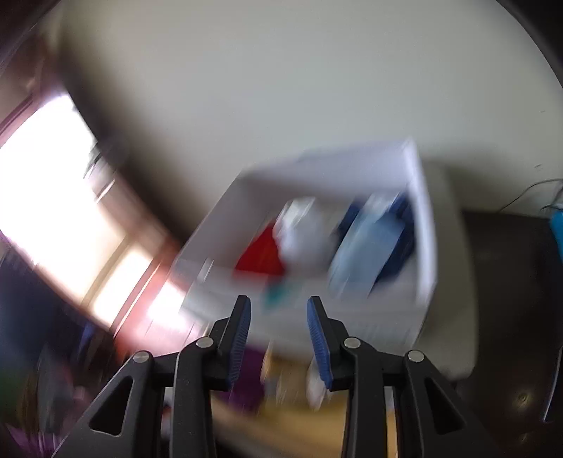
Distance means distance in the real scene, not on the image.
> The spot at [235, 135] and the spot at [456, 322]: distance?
Approximately 65 centimetres
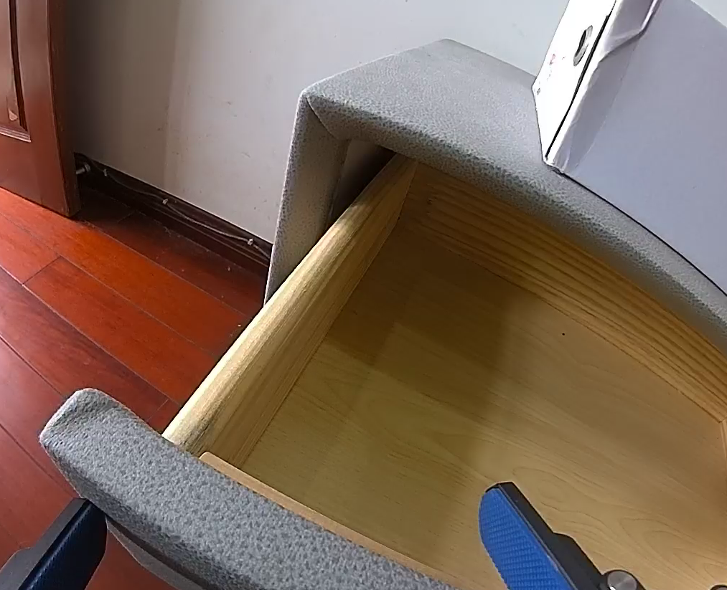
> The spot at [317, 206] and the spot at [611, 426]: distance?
Approximately 27 centimetres
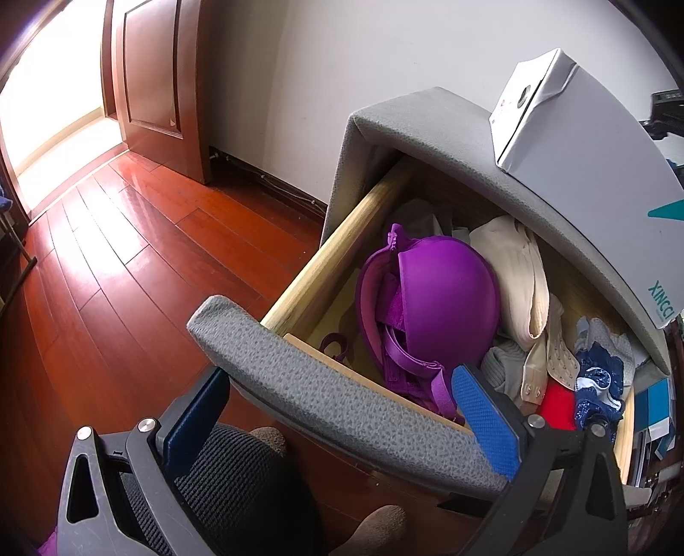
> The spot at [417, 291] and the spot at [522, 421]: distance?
Approximately 11 centimetres
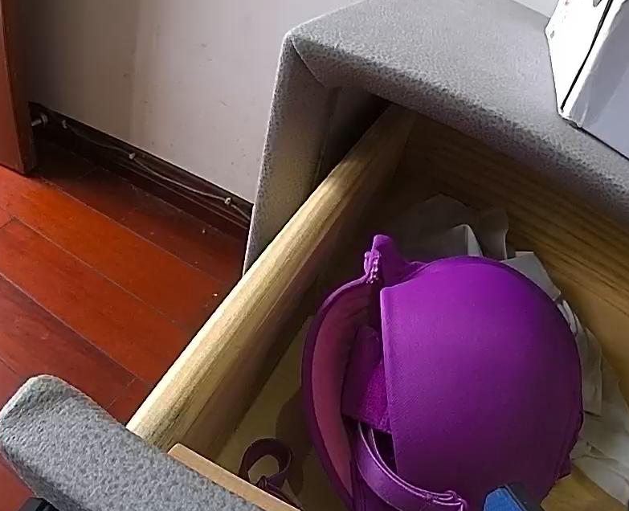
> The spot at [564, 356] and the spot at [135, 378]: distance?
Approximately 66 centimetres
